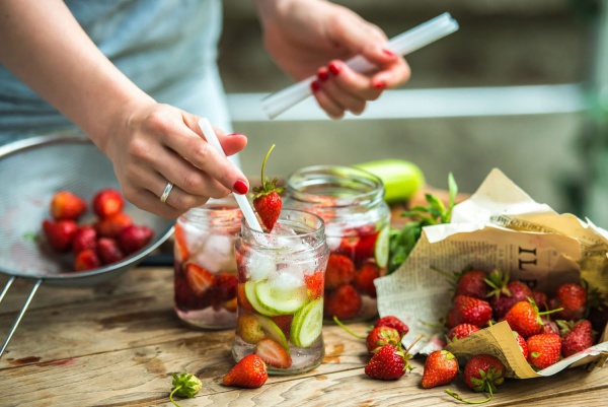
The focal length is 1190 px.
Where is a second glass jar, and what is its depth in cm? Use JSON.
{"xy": [347, 234], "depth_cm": 94.0}
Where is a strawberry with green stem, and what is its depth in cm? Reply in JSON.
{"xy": [268, 198], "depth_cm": 85.4}
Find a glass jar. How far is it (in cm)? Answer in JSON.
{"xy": [281, 292], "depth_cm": 85.0}
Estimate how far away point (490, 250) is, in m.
0.93
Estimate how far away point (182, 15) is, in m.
1.13
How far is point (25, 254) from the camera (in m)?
1.04
